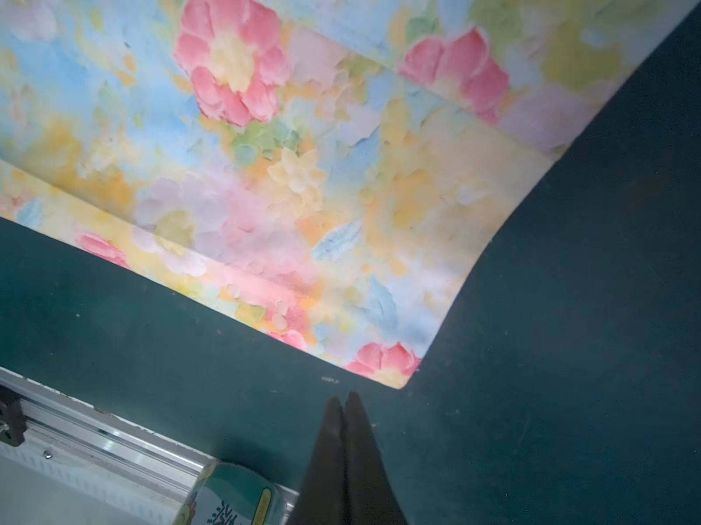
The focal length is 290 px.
* **depth to the spot at (613, 312):** 5.7 inches
* **the spot at (384, 218)-to-spot at (38, 390) depth gap:** 5.1 inches
* **sensor-to-spot at (136, 209) distance:** 6.1 inches
* **depth reading for the spot at (288, 106):** 4.8 inches
* **the spot at (410, 225) z-depth:** 5.4 inches
* **camera-to-spot at (482, 337) distance:** 6.3 inches
* **direct distance the spot at (482, 337)–the spot at (384, 218):** 3.2 inches
